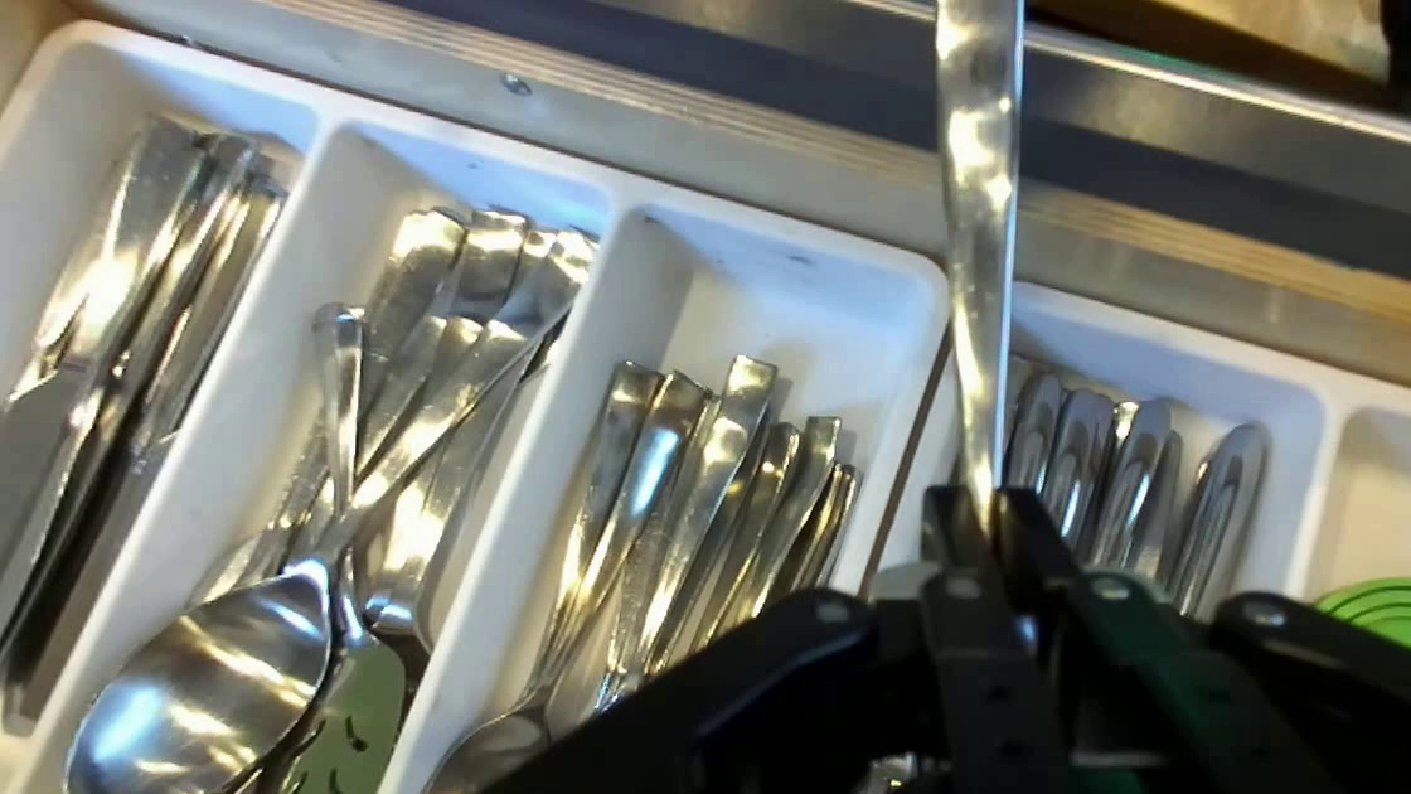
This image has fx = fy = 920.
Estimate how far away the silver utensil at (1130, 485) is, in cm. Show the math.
Actual span ≈ 2.4 cm
Opposite edges: (1107, 481), (1174, 493)
Span in pixels = √((1174 - 1107)² + (493 - 481)²) = 68 px
Distance from the camera = focal length · actual span / span in pixels = 920 · 2.4 / 68 = 32.5 cm
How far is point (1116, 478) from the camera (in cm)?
32.7
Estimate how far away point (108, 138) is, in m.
0.38
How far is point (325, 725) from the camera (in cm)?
30.8
